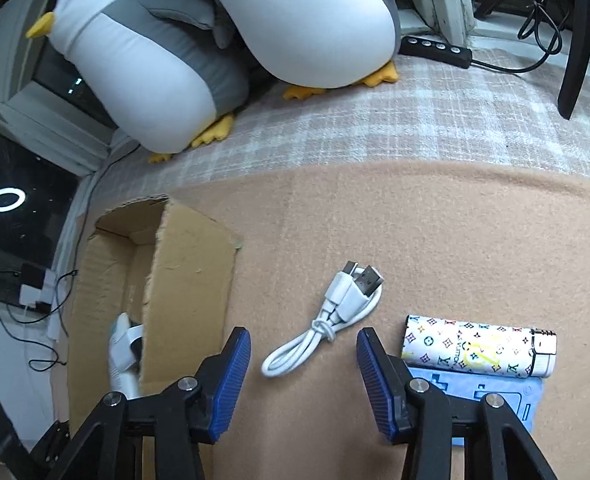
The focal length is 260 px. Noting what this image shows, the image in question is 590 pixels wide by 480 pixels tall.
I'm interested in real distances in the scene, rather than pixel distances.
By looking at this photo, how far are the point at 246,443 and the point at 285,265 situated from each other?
12.1 centimetres

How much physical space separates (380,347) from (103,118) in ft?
2.239

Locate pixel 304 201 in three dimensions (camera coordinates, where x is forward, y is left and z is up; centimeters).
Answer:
(17.3, -0.6, 2.5)

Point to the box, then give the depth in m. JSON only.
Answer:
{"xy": [189, 284], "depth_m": 0.140}

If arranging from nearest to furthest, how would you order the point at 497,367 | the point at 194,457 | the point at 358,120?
1. the point at 194,457
2. the point at 497,367
3. the point at 358,120

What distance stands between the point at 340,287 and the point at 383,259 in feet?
0.097

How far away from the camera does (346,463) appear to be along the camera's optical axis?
10.2cm

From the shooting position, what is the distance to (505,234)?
0.352 ft

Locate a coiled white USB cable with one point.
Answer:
(326, 323)

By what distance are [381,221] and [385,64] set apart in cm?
14.4

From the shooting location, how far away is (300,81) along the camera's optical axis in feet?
0.628

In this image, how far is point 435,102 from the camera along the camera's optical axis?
156 millimetres

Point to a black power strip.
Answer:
[434,48]

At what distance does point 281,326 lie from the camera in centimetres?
14.9

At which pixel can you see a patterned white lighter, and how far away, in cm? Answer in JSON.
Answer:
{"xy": [477, 348], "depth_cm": 8.9}

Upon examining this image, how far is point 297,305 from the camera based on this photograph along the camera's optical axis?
0.149 meters

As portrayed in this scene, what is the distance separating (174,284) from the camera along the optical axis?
5.11 inches

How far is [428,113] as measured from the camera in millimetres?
155

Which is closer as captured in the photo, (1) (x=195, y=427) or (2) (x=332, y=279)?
(1) (x=195, y=427)

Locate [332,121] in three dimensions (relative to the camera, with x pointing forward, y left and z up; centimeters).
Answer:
(19.1, -2.8, 9.3)

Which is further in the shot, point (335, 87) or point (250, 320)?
point (335, 87)
